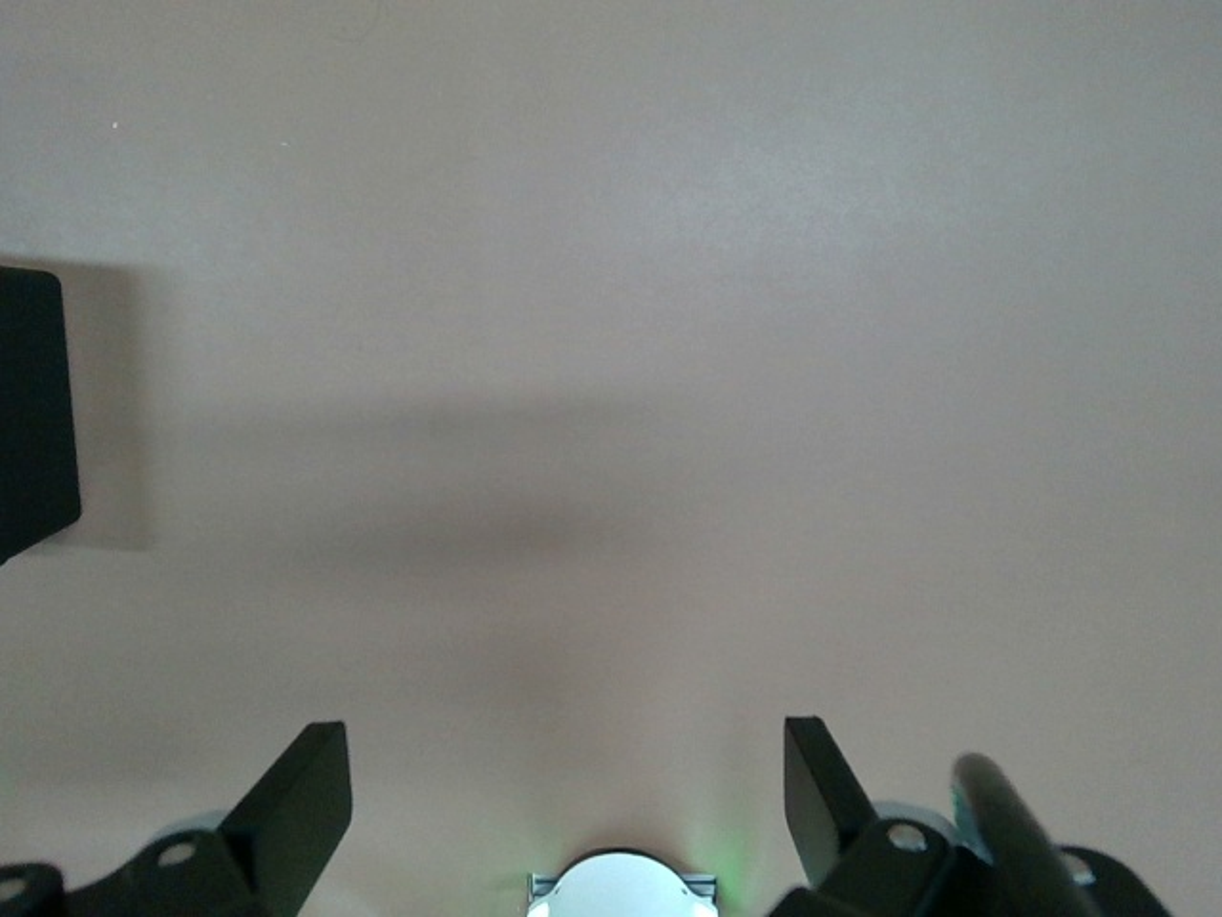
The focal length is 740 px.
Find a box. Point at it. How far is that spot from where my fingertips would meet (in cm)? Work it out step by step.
Where the fingertips would meet: at (567, 730), depth: about 16.4 cm
Box: at (29, 409), depth: about 59.1 cm
Forward = object depth - fingertip depth = 59.1 - 16.4 = 42.7 cm
Right of the fingertips: about -46.3 cm
Down from the fingertips: about -10.2 cm
Distance = sqrt(forward^2 + right^2 + down^2) = sqrt(42.7^2 + (-46.3)^2 + (-10.2)^2) = 63.8 cm
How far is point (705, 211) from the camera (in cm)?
58.6
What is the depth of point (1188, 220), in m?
0.569
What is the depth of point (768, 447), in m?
0.627
